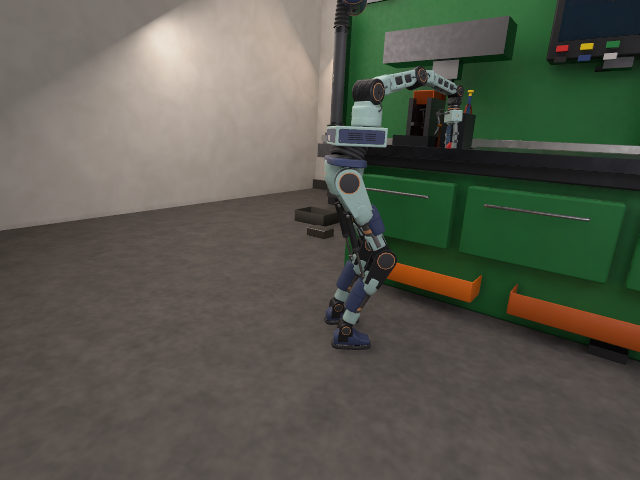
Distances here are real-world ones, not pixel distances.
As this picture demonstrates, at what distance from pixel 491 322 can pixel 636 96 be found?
274.6 centimetres

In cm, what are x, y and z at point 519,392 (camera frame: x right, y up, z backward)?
(81.2, -62.1, -153.4)

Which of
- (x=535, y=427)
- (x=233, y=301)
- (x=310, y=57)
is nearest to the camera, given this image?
(x=535, y=427)

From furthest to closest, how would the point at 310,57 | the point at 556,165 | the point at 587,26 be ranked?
the point at 310,57 → the point at 587,26 → the point at 556,165

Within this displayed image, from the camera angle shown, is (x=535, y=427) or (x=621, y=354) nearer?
(x=535, y=427)

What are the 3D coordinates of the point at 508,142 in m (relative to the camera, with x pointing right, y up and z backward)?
(1.572, 0.813, -3.142)

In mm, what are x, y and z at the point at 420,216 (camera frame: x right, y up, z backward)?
(594, 139, -2226)

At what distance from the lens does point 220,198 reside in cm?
532.4

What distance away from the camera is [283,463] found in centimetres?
115.8

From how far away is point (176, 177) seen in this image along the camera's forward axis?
4722 millimetres

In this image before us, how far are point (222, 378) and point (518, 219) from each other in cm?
159.8

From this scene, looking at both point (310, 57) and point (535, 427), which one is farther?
point (310, 57)

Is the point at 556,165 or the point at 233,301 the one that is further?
the point at 233,301

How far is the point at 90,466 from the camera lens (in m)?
1.119

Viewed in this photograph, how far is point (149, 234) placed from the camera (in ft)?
11.563

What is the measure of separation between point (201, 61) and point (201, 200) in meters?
1.736

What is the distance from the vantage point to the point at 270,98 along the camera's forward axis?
18.657ft

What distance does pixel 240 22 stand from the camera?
5.006m

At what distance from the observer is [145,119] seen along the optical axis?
4.274 metres

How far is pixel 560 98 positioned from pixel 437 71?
118.9cm

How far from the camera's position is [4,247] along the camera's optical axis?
9.816 ft

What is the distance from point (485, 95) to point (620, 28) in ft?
3.862

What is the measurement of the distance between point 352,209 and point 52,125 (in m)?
3.489
